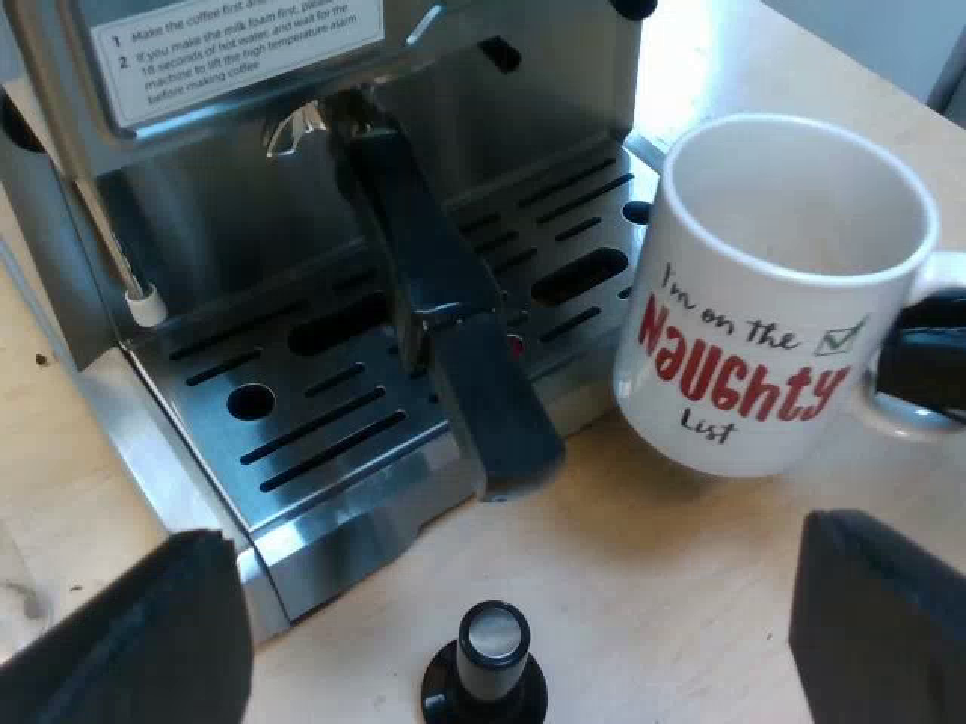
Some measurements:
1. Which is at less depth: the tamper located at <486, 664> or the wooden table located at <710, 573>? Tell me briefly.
The tamper is in front.
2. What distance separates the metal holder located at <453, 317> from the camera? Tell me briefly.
I'd estimate 8.9 inches.
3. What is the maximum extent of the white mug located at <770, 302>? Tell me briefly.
Probably 5.2 inches.
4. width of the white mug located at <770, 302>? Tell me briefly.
Looks like 3.3 inches.
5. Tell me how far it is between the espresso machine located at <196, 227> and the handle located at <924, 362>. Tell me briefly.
Somewhere around 10.6 inches.
